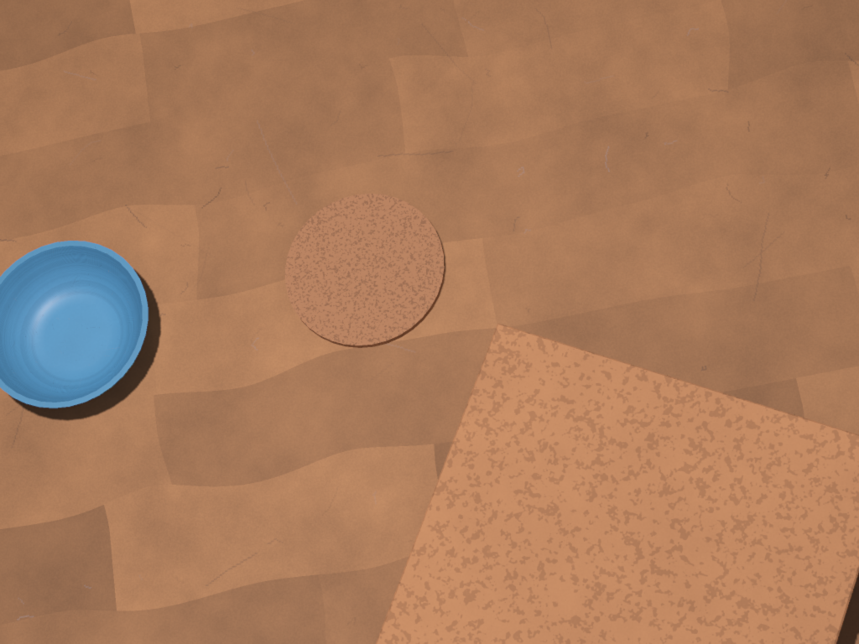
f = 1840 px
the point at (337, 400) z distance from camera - 37.5 inches
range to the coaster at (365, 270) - 38.1 inches
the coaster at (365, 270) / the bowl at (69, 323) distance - 6.4 inches
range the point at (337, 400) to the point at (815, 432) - 9.6 inches
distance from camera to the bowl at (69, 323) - 38.8 inches
